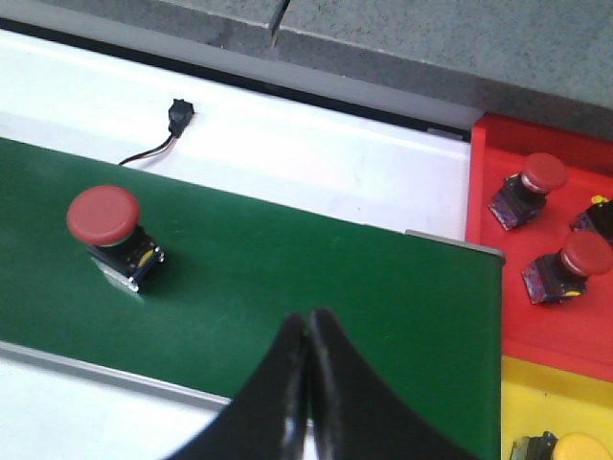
The lateral and vertical move bringing the gripper in line with the yellow button at [576, 446] is 16.3 cm to the right and 15.8 cm down.
Along its own axes, the gripper should go toward the yellow tray at [546, 398] by 18.9 cm to the right and 19.2 cm down.
The side offset from the fingertips to the red button at [102, 215] works out to 11.4 cm to the left.
The red tray at [562, 335] is located 36.2 cm from the end effector's fingertips.
Counting only the direction the gripper points, the red button at [102, 215] is ahead of the jaw tips by 15.2 cm.
Measured along the approach axis, the fingertips are short of the yellow tray at [546, 398] by 19.9 cm.
